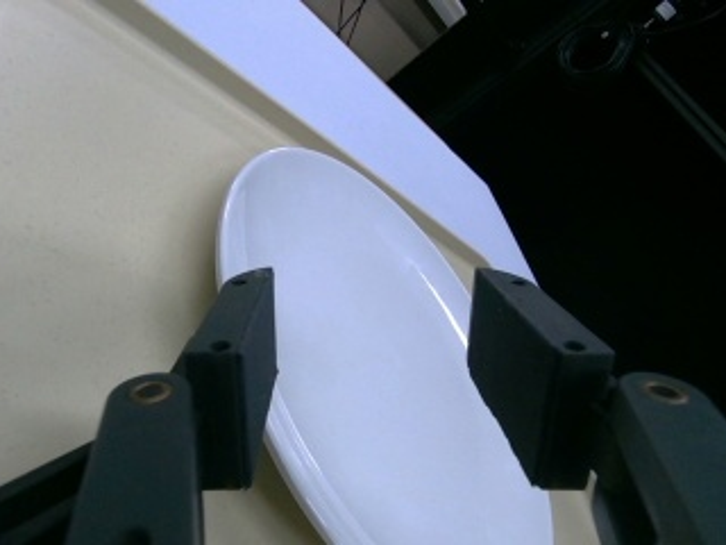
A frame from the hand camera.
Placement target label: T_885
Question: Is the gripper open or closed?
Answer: The gripper is open, with a wide gap between its two fingers.

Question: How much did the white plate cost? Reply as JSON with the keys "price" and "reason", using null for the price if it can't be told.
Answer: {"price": null, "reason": "The photo doesn't show what the plate cost."}

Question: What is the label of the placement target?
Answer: T_885

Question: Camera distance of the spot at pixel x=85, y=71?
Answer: 6.5 inches

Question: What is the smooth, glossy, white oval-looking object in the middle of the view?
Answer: A plate

